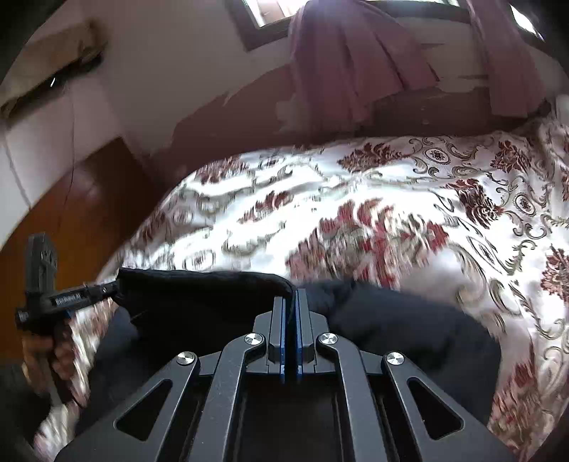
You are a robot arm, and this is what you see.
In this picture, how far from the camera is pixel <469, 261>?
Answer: 0.146 meters
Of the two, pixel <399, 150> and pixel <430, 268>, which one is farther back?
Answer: pixel <399, 150>
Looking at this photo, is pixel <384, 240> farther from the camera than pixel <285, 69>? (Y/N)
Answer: N
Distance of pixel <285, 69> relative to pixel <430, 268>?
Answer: 0.807 meters
